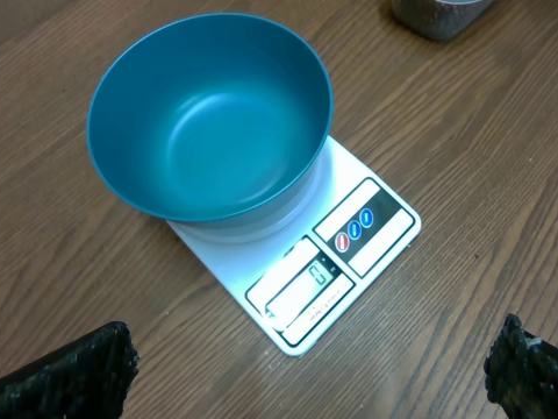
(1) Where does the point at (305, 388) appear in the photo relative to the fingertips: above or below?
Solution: below
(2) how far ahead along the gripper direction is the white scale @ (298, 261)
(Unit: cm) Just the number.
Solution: 17.8
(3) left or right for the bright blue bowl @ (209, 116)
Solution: left
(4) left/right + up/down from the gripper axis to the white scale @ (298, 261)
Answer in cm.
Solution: 1.6 left, then 9.4 down
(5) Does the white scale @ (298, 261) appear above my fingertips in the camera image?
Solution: yes
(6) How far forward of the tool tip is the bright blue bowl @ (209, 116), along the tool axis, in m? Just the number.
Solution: 0.256
